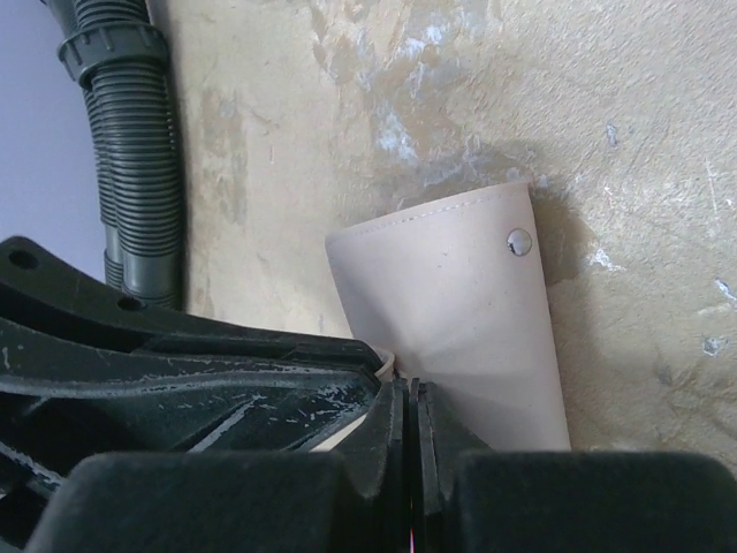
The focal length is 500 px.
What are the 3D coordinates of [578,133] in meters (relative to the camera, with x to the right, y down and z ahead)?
(0.054, -0.037, 0.124)

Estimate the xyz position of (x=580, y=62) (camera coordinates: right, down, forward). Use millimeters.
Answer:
(53, -54, 120)

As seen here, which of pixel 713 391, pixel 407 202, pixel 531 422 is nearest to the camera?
pixel 713 391

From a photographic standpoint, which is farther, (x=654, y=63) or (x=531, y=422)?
(x=531, y=422)

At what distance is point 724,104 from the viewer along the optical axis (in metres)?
0.095

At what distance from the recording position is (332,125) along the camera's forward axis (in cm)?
21.9

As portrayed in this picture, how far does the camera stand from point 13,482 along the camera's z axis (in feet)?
0.453

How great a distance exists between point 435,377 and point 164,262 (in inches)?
13.06

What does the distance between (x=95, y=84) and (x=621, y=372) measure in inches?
15.18

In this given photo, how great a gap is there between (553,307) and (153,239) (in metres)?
0.347

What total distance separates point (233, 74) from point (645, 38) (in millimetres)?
244

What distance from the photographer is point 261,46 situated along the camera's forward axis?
26.1 centimetres

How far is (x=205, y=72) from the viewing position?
331mm

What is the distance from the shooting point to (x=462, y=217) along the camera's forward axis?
0.427ft

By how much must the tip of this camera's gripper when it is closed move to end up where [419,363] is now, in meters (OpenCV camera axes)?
(0.002, -0.002, 0.002)

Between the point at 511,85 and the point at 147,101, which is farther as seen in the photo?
the point at 147,101

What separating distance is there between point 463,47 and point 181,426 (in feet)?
0.464

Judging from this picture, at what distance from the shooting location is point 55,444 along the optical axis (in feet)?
0.476

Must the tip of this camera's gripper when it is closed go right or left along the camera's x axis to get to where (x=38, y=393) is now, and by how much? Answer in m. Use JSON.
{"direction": "left", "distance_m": 0.095}

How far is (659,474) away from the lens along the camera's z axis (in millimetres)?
31

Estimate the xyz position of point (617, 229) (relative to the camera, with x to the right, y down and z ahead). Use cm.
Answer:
(6.2, -1.2, 11.9)

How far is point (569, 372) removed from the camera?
137 mm

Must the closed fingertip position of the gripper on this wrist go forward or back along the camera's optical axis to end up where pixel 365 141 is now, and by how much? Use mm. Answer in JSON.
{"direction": "forward", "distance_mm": 53}

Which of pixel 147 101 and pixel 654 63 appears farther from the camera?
pixel 147 101

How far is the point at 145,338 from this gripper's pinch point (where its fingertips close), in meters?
0.081

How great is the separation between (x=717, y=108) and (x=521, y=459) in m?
0.100

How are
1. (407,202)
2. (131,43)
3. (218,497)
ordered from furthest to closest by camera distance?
(131,43)
(407,202)
(218,497)
